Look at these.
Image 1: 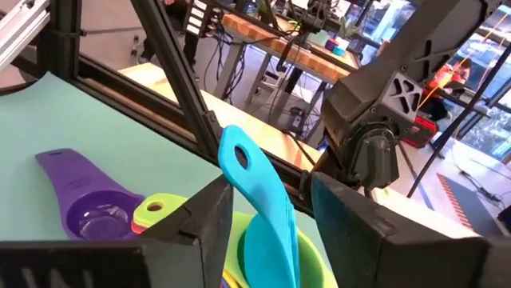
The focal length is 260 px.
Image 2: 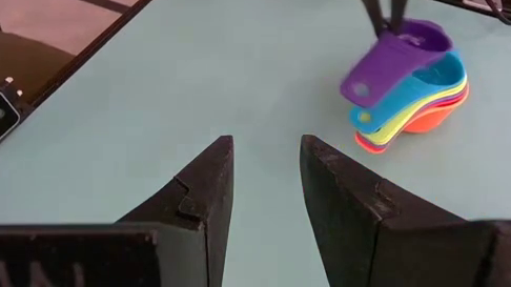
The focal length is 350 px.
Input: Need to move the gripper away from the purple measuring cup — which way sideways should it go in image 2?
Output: Left.
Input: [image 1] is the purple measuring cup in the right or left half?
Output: Left.
